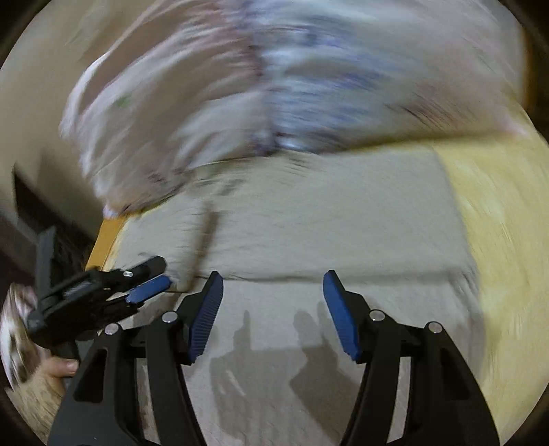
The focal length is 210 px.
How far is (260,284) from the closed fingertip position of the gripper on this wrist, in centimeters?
4.9

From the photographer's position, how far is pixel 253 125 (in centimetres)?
26.4

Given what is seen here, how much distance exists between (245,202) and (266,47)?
8.16 inches

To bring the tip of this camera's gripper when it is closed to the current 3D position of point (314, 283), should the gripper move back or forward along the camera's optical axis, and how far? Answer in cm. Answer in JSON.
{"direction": "forward", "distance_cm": 2.7}

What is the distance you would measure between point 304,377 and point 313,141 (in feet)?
0.819

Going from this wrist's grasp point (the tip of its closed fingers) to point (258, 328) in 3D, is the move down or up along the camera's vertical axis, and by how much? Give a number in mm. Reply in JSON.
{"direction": "down", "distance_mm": 43}

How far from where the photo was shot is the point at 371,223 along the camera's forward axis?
0.169 metres

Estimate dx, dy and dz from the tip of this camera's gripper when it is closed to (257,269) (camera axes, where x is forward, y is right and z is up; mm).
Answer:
(56, -15, -3)

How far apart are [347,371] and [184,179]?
13.86 inches

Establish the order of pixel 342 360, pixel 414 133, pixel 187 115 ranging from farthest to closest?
pixel 187 115, pixel 414 133, pixel 342 360

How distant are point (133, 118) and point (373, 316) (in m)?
0.364

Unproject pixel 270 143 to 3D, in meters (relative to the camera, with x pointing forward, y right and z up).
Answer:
(0.282, -0.004, 0.115)

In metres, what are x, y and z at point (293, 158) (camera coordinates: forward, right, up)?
(0.265, 0.026, 0.087)

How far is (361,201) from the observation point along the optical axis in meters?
0.187

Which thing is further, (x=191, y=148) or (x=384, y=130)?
(x=191, y=148)

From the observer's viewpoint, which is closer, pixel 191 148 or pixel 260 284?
pixel 260 284

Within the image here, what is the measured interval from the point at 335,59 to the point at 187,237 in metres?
0.277

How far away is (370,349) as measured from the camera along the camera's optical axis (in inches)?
2.39

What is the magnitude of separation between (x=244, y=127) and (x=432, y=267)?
0.269m

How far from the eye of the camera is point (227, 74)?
0.744ft

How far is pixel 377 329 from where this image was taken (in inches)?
2.60

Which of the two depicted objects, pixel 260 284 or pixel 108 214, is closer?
pixel 260 284

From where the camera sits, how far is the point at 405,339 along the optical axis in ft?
0.202

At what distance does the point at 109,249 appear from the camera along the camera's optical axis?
0.366m

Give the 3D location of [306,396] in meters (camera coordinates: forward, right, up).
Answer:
(0.104, 0.022, -0.113)

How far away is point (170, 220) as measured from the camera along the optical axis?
29.7 centimetres

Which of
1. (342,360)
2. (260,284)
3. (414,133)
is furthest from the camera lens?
(414,133)
